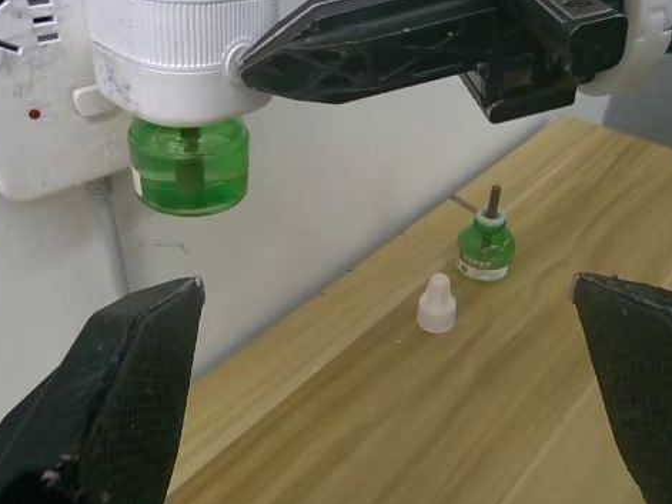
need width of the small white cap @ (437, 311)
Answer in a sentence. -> The width across the small white cap @ (437, 311) works out to 2.5 cm.
